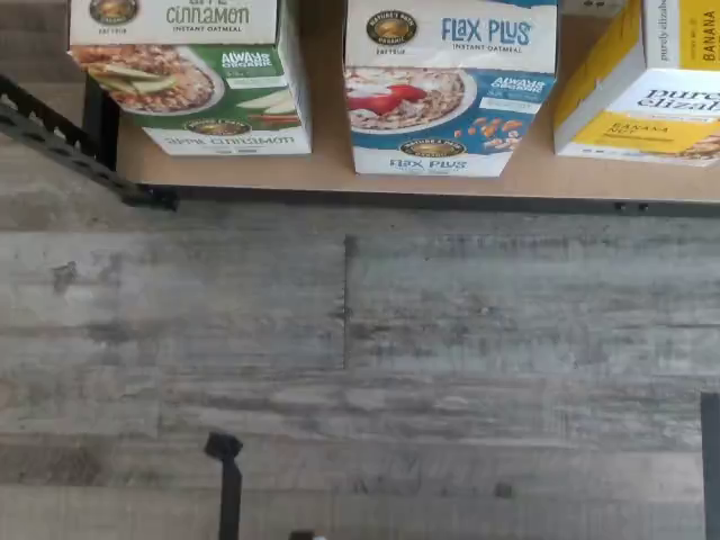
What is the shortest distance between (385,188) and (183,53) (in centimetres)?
23.7

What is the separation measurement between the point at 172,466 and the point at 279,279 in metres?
0.207

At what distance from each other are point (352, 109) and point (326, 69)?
0.172m

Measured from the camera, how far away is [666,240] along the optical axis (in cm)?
66.2

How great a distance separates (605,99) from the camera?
46.5cm

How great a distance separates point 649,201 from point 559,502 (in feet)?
0.950

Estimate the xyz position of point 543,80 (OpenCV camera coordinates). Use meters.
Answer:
(0.101, -0.117, 0.395)

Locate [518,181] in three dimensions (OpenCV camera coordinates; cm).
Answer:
(13.0, -8.8, 59.4)

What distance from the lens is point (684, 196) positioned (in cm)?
59.1

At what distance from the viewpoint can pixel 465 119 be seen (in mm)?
462

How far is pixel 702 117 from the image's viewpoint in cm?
46.7

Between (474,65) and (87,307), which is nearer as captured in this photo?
(474,65)

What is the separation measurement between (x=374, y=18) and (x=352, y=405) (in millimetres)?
377

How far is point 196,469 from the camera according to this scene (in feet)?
2.161

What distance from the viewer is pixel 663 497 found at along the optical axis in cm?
64.2

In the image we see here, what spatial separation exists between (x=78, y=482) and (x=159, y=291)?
19.8cm

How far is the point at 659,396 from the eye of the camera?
0.649m

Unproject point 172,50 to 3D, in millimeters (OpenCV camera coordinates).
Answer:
(-115, -135, 398)

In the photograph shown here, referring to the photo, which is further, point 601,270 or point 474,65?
point 601,270

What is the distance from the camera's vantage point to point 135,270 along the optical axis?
67.5cm
